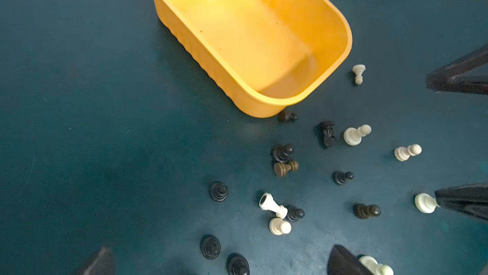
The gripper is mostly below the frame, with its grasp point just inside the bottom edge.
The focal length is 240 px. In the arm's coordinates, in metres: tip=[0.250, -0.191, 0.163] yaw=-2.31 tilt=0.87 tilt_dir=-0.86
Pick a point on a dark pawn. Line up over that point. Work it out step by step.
Dark pawn: pixel (219, 188)
Spot straight below the gripper: (198, 247)
Gap right in the image ≈ 0.019 m
Gap up in the image ≈ 0.053 m
Image right, in the arm's axes = (cos(yaw), sin(yaw)) = (cos(-2.31), sin(-2.31)) = (-0.674, -0.739)
Image up, in the arm's axes = (-sin(yaw), cos(yaw)) = (0.739, -0.674)
Move = gap right × image right + gap up × image up = 0.019 × (-0.674, -0.739) + 0.053 × (0.739, -0.674) = (0.026, -0.050) m
Target = tip + move = (0.250, -0.191) + (0.026, -0.050) = (0.276, -0.241) m
Distance to move = √(0.026² + (-0.050)²) = 0.056 m
Already lined up (within 0.02 m)? 0.056 ≥ 0.02, so no
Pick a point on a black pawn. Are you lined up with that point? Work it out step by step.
Black pawn: pixel (342, 177)
Spot straight below the gripper: (198, 247)
Gap right in the image ≈ 0.162 m
Gap up in the image ≈ 0.067 m
Image right, in the arm's axes = (cos(yaw), sin(yaw)) = (cos(-2.31), sin(-2.31)) = (-0.674, -0.739)
Image up, in the arm's axes = (-sin(yaw), cos(yaw)) = (0.739, -0.674)
Move = gap right × image right + gap up × image up = 0.162 × (-0.674, -0.739) + 0.067 × (0.739, -0.674) = (-0.060, -0.165) m
Target = tip + move = (0.250, -0.191) + (-0.060, -0.165) = (0.190, -0.356) m
Distance to move = √((-0.060)² + (-0.165)²) = 0.176 m
Lined up (within 0.02 m)? 0.176 ≥ 0.02, so no
